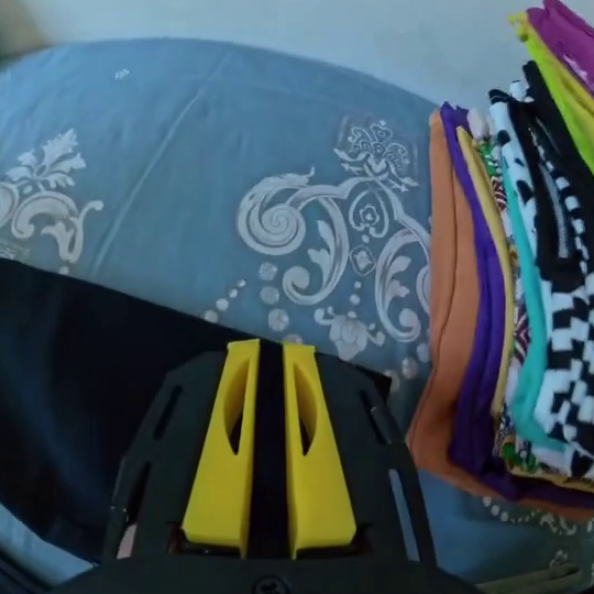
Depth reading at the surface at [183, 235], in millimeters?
approx. 319 millimetres

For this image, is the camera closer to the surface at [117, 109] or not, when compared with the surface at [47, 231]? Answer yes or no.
no

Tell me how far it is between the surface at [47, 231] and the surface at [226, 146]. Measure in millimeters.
approx. 247 millimetres

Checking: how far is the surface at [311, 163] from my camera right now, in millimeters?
approx. 384 millimetres

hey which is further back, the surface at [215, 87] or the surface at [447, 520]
the surface at [215, 87]

